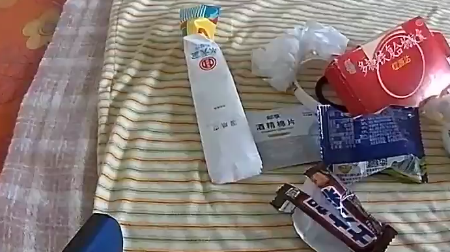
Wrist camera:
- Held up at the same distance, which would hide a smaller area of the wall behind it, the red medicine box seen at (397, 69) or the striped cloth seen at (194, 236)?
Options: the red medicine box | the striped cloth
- the red medicine box
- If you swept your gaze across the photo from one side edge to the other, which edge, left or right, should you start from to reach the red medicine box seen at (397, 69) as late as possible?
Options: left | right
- left
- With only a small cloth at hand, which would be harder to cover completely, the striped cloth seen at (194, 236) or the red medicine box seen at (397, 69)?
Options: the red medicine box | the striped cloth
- the striped cloth
